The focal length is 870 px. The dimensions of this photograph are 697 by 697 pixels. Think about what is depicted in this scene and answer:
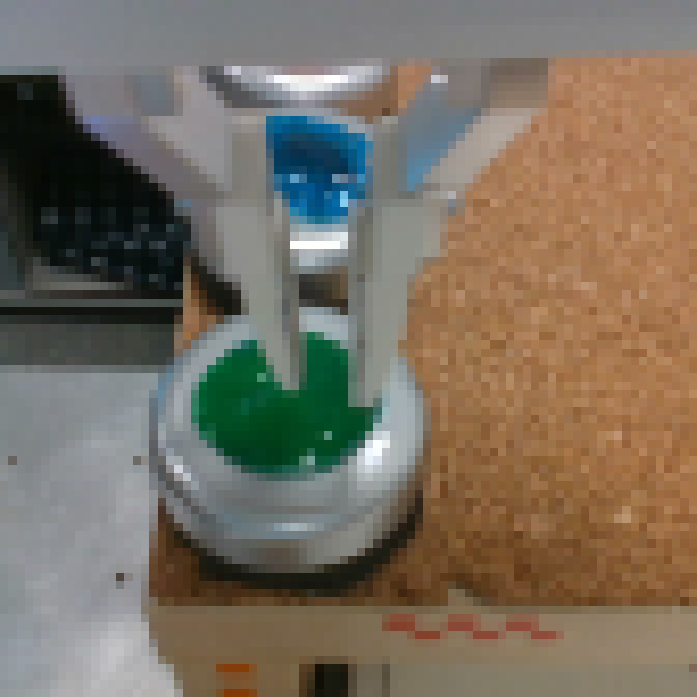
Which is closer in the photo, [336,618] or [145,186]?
[336,618]

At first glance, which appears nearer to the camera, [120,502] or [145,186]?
[120,502]

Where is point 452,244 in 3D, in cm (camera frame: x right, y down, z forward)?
(3.2, -3.6, 29.5)

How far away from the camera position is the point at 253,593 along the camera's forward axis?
21.8 centimetres

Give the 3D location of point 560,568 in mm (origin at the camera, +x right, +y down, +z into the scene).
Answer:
(52, 56, 225)

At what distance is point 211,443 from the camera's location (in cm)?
20.0

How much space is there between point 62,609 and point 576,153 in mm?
504

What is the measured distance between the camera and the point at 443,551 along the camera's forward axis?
0.743 feet

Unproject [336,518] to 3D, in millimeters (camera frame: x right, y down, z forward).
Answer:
(-5, 38, 198)

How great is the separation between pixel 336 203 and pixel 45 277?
1.489 meters

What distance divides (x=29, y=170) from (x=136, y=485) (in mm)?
1140

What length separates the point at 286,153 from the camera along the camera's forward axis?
0.829 feet

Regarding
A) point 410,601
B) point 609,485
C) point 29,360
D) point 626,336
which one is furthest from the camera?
point 29,360

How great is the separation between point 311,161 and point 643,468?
128 mm

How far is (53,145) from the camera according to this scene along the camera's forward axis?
5.551 feet

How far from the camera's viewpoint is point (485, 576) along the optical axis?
0.223 meters

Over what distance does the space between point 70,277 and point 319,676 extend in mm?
1416

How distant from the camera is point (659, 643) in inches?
9.34

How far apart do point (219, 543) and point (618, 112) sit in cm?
23.8

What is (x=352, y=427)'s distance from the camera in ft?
0.668

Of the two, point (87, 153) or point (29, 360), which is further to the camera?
point (87, 153)

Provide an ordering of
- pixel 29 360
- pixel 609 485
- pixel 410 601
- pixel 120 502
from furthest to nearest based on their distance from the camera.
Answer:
1. pixel 29 360
2. pixel 120 502
3. pixel 609 485
4. pixel 410 601

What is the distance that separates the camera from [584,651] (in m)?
0.241
